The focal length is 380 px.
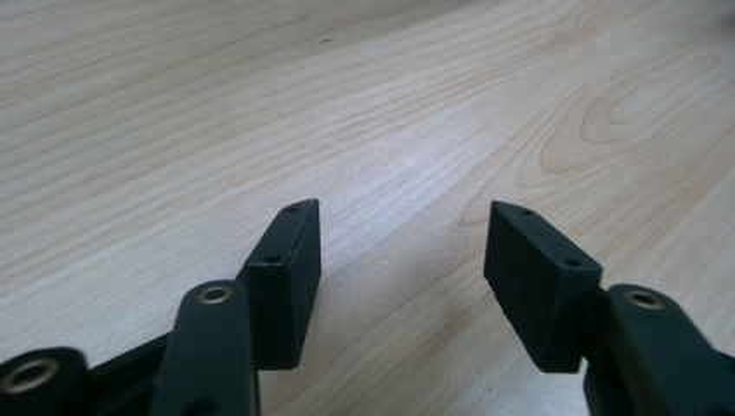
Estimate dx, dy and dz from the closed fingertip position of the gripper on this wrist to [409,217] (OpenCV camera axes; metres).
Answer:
(0.006, -0.004, 0.029)

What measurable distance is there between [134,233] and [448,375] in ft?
0.364

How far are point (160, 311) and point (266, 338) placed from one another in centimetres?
5.8

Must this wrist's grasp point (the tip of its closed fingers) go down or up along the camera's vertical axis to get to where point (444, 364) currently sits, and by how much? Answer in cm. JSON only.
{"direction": "down", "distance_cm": 4.1}

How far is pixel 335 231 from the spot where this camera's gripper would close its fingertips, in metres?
0.030

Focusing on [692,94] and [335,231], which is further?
[692,94]

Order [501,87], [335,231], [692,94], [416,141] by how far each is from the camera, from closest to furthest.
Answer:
[335,231] < [416,141] < [501,87] < [692,94]

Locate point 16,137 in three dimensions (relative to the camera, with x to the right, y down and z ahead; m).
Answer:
(-0.128, -0.026, 0.136)

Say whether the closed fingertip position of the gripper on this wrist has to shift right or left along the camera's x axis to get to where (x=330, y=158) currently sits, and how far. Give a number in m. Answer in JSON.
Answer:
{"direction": "left", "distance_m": 0.025}

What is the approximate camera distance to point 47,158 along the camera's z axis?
5.25 inches

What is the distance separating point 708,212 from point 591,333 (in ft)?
0.502

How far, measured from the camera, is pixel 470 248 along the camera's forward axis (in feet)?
0.458

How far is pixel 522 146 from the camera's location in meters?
0.171

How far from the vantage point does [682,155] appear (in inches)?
7.30

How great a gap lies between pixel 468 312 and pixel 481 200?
48mm

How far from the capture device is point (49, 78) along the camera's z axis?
0.152 meters

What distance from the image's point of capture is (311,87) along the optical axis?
0.171 meters

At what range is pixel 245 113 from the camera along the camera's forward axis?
0.516ft

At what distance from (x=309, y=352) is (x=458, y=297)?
0.173 ft

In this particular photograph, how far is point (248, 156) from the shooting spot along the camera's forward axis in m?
0.146

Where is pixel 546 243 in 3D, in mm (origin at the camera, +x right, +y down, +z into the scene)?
(36, 7, 76)

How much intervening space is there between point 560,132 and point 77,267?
201 millimetres

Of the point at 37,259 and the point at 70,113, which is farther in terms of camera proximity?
the point at 70,113

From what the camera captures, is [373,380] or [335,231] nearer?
[373,380]

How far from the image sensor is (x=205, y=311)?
0.203ft

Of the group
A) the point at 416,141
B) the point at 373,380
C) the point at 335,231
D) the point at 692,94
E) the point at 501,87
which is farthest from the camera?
the point at 692,94

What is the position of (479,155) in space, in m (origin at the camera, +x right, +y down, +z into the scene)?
(0.049, -0.023, 0.165)
